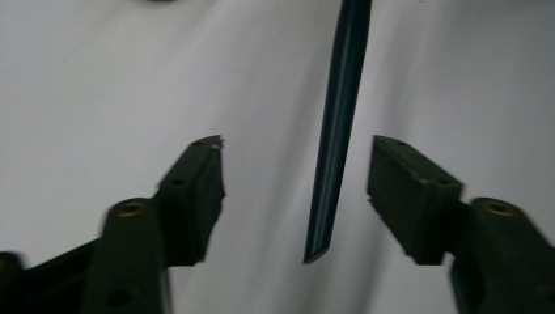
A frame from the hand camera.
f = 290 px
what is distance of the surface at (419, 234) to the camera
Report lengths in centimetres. I'd estimate 7.8cm.
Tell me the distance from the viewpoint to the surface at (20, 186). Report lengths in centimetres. About 17.3cm.
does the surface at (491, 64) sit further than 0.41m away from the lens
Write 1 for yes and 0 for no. 0
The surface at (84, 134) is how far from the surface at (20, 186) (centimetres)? They're about 4.7cm apart.
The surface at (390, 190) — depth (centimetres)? It's roughly 9.1cm from the lens.
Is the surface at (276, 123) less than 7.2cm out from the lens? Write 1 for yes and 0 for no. 0
